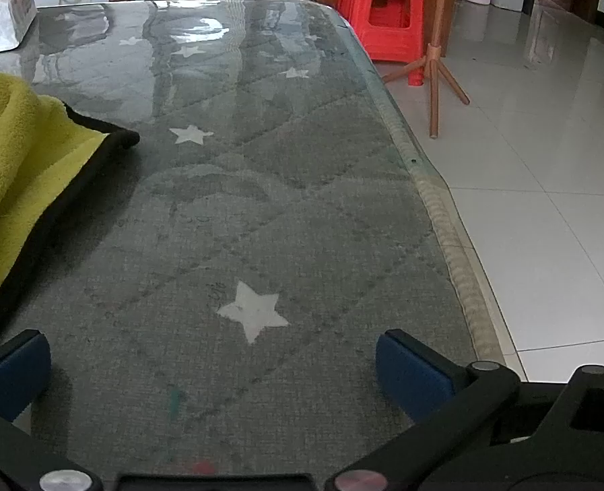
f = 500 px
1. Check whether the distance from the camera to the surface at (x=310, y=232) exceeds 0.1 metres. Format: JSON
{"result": true}
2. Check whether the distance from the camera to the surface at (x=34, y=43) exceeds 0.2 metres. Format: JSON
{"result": true}
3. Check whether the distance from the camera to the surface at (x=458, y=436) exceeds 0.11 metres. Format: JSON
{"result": false}
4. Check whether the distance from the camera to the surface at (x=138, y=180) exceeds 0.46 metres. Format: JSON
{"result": false}
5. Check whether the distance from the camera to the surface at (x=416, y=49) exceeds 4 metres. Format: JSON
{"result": false}
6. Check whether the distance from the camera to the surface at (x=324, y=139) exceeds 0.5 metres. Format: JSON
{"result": false}
